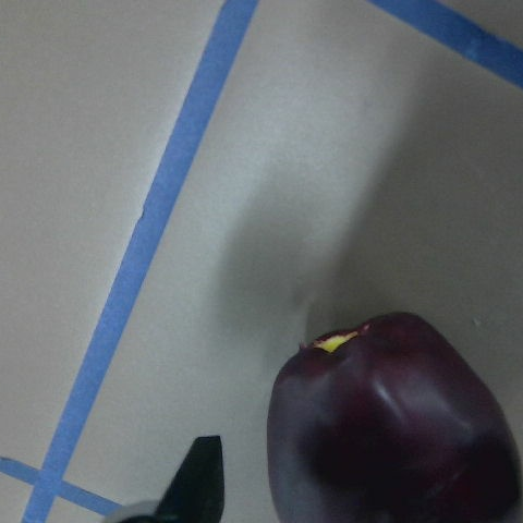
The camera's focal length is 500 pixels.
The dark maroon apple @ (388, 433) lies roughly 1 cm from the fingertips.
